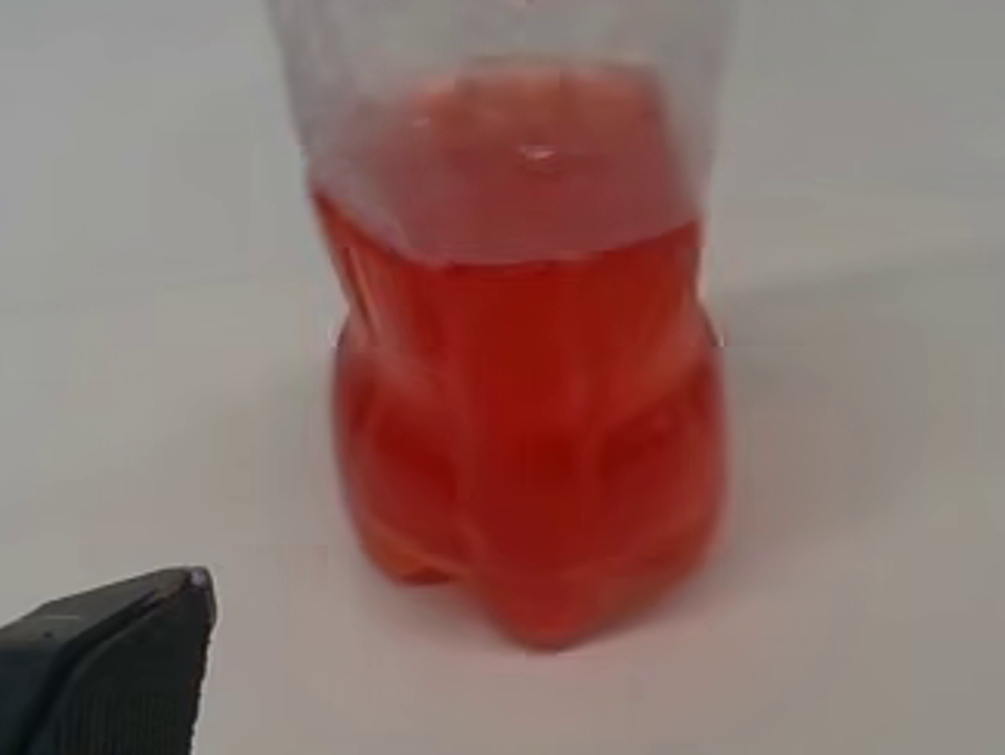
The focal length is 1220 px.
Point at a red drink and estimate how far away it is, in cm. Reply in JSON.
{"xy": [530, 409], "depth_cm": 16.5}
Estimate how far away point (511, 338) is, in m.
0.159
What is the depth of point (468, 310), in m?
0.157
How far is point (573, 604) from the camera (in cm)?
18.3
